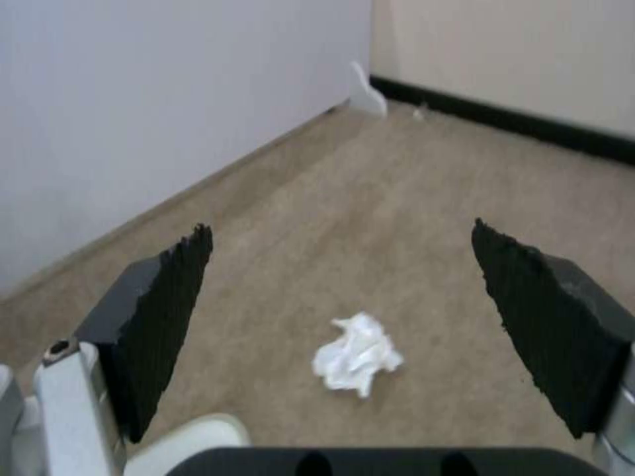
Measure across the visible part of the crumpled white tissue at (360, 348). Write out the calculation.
Actual size ≈ 10.2 cm
Edges: (323, 383), (383, 327)
Apparent size = √((383 − 323)² + (383 − 327)²) = 82 px
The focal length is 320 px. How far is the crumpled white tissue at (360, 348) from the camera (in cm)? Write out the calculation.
Distance = focal length × actual size / apparent size = 320 × 10.2 / 82 = 39.8 cm
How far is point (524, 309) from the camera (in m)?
0.10
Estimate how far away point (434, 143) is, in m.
0.85
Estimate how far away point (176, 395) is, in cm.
40.9
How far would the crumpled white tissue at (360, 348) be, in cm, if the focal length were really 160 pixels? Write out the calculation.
Distance = focal length × actual size / apparent size = 160 × 10.2 / 82 = 19.9 cm
